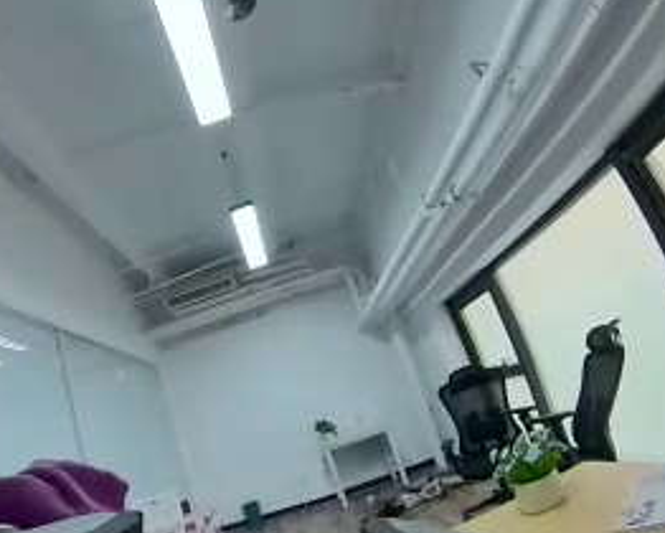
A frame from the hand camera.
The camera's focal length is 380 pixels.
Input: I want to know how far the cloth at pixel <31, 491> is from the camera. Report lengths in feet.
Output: 0.5 ft
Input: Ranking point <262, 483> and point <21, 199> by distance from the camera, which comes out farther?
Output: point <262, 483>
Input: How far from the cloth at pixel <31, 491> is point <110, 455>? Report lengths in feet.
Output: 10.5 ft
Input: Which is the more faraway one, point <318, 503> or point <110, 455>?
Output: point <318, 503>
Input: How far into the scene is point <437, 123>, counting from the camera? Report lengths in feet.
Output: 8.5 ft
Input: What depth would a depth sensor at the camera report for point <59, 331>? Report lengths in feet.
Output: 8.2 ft
